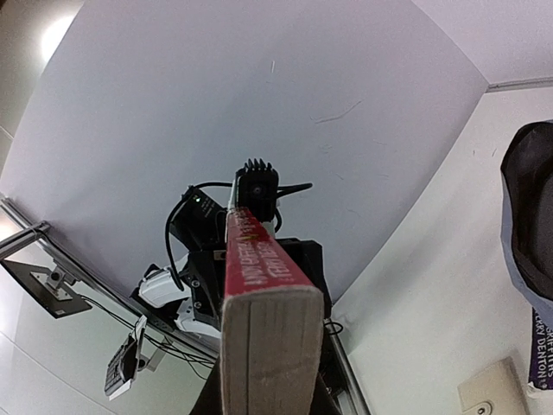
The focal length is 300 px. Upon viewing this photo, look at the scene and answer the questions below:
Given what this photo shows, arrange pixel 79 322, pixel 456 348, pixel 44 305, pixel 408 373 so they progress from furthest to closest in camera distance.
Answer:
pixel 79 322 → pixel 44 305 → pixel 408 373 → pixel 456 348

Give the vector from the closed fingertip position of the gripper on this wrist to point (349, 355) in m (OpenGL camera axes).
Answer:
(0.157, -0.246, -0.443)

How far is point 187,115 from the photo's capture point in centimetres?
61.3

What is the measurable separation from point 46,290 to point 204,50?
2.325ft

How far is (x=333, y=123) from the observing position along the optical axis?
2.075 feet

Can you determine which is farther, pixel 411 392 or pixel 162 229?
pixel 162 229

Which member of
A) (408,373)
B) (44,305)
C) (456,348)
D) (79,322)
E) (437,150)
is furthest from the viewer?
(79,322)

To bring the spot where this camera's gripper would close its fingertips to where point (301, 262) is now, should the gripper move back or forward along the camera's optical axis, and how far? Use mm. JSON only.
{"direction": "forward", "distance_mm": 168}

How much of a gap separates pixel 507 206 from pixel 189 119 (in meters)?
0.60

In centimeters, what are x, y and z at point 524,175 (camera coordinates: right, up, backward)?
(36.8, 4.8, -32.2)

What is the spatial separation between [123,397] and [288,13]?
1720 millimetres

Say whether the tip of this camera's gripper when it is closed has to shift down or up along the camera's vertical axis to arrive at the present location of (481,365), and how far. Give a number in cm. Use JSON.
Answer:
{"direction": "down", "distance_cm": 15.4}

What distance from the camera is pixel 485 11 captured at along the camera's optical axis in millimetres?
415

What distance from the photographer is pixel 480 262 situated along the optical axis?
0.39 meters

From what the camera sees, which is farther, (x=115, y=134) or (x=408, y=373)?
(x=115, y=134)

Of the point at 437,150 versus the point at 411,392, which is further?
the point at 437,150

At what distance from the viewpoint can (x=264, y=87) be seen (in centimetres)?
60.8

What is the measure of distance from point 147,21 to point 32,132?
0.41 m

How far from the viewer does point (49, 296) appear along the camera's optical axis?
1.945 feet

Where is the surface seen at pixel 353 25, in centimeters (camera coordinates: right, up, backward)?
(19.2, 42.0, -58.0)

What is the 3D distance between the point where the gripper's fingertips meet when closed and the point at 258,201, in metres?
0.18

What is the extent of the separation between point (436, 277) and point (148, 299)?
0.53m

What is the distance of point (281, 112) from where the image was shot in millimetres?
623

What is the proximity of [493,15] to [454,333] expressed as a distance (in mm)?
617

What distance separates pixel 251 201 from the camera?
0.854 ft

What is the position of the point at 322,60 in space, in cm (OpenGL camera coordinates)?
(11.6, 32.7, -59.8)

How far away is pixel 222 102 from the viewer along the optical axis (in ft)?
2.00
